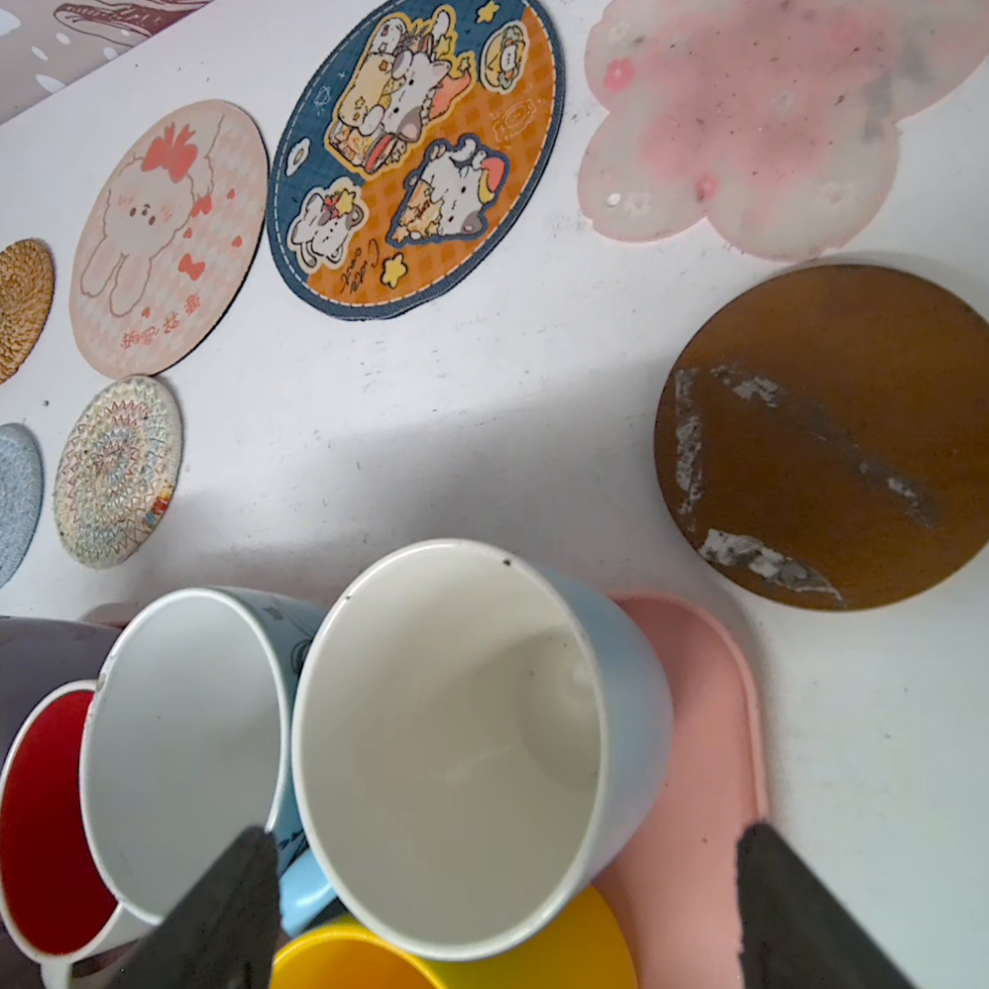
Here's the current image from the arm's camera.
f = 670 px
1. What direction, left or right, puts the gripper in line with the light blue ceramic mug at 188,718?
left
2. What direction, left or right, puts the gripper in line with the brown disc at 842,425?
right
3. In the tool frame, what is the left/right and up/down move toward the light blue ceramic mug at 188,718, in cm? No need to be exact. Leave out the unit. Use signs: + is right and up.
-11, -8
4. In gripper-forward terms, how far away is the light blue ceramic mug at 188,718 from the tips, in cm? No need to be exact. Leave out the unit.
10
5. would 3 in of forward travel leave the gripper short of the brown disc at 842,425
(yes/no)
yes
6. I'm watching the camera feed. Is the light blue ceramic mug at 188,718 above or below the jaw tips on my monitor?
above
